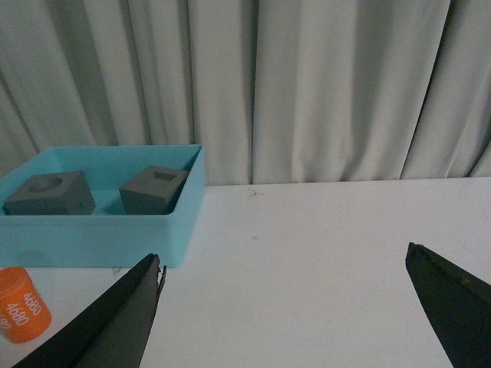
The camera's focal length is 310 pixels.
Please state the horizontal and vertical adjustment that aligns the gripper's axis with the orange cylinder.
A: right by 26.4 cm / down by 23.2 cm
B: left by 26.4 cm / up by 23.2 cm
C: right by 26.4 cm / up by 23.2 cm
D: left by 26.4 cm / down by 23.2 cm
D

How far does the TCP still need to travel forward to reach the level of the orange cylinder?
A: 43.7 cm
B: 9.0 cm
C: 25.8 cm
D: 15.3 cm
D

